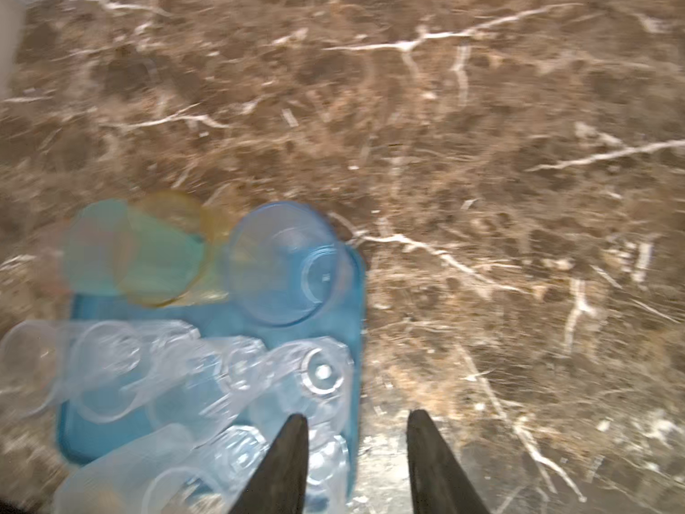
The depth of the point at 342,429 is 32.5 cm.
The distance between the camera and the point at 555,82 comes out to 31.7 cm.
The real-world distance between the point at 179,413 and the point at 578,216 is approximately 48.9 cm.
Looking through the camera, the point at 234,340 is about 36.4 cm away.
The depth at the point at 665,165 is 28.5 cm.
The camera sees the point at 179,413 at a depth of 37.1 cm.
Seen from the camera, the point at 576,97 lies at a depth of 31.0 cm.
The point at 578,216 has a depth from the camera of 29.9 cm.
